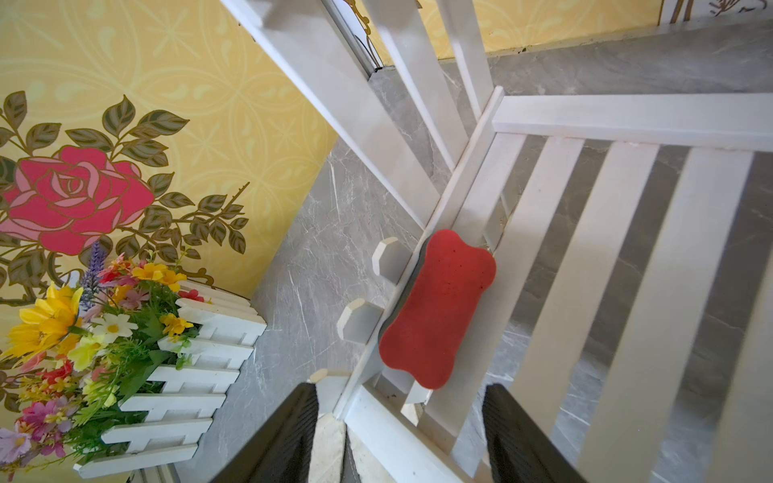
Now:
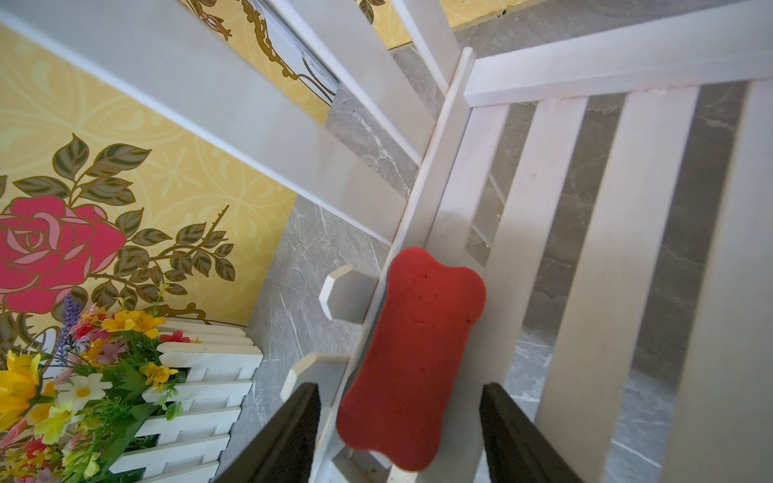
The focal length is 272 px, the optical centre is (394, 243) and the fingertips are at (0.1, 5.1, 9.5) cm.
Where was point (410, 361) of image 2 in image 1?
[437, 310]
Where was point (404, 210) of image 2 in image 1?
[437, 203]
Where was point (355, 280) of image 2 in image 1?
[398, 249]
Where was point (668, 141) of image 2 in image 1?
[633, 178]
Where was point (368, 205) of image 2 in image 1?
[416, 194]
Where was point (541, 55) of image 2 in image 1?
[554, 103]
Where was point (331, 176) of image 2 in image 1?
[399, 168]
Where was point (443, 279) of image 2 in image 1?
[466, 254]
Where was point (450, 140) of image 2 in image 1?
[477, 156]
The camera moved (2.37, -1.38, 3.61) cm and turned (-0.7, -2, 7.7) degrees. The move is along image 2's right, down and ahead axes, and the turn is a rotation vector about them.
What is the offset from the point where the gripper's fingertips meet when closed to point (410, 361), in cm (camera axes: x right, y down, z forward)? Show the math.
In image 1: (437, 310)
Lens distortion: small
Without the rotation = (437, 310) rotated by (0.7, 2, -7.7) degrees = (455, 300)
Parallax in y = 300 - 361 = -61 px
Pixels from centre = 300 - 243 = 57 px
Depth = (focal length * move down - pixels from centre * move ahead) / parallax = (272 * (-1.38) - 57 * 3.61) / (-61) = (-375.36 - 205.77) / (-61) = -581.13 / (-61) = 9.5 cm
Right of the camera ~ 0.6 cm
Down from the camera ~ 3.9 cm
Offset = (right, down, depth) - fingertips = (0.6, 3.9, 9.5) - (0.1, 5.1, 9.5) = (0.5, -1.2, 0.0) cm
Would closing now pinch that exact spot? maybe
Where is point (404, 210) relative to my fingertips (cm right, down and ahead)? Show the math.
In image 1: (437, 203)
Lens distortion: small
Without the rotation = (437, 203) rotated by (0.7, 2, -7.7) degrees = (441, 193)
Parallax in x = 441 - 404 = 37 px
Pixels from centre = 441 - 394 = 47 px
Depth = (focal length * move right - pixels from centre * move ahead) / parallax = (272 * 2.37 - 47 * 3.61) / 37 = (644.64 - 169.67) / 37 = 474.97 / 37 = 12.8 cm
Right of the camera ~ 0.5 cm
Down from the camera ~ -1.4 cm
Offset = (right, down, depth) - fingertips = (0.5, -1.4, 12.8) - (0.1, 5.1, 9.5) = (0.4, -6.5, 3.3) cm
Would closing now pinch that exact spot? no
